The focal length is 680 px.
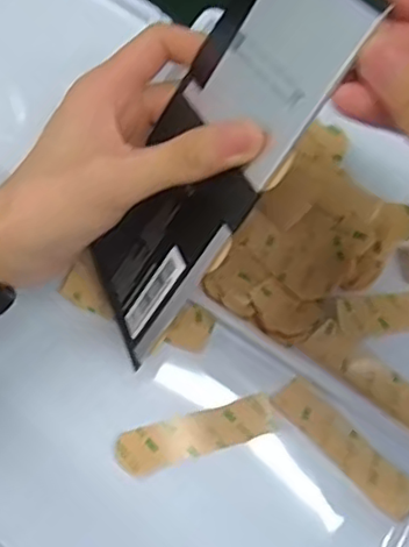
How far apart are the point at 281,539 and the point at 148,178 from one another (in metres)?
0.218

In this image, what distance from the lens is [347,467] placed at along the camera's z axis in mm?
353

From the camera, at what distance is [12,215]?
0.890ft

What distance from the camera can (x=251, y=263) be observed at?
0.375 m

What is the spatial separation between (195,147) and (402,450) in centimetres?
19.1

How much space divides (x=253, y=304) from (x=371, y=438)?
86 millimetres

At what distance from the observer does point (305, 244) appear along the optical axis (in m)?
0.374

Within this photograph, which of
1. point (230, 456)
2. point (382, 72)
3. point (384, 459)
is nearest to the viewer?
point (382, 72)

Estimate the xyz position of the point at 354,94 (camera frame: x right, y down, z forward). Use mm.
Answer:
(51, -62, 234)

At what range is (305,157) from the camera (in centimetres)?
38.5

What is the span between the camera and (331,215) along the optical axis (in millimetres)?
376

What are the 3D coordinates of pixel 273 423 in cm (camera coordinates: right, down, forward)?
(3.3, 7.3, 35.1)

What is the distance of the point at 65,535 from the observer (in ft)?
1.212

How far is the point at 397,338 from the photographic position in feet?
1.210

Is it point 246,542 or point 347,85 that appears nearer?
point 347,85

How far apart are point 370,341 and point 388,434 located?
0.046m

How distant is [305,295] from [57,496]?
0.170 m

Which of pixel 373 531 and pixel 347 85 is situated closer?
pixel 347 85

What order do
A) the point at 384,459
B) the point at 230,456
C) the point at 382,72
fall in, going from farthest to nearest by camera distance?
the point at 230,456
the point at 384,459
the point at 382,72

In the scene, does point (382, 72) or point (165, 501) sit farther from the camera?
point (165, 501)

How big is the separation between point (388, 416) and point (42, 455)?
18.1 cm

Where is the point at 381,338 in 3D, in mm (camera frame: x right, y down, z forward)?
(91, 32, 369)

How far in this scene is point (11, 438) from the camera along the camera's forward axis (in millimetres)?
363
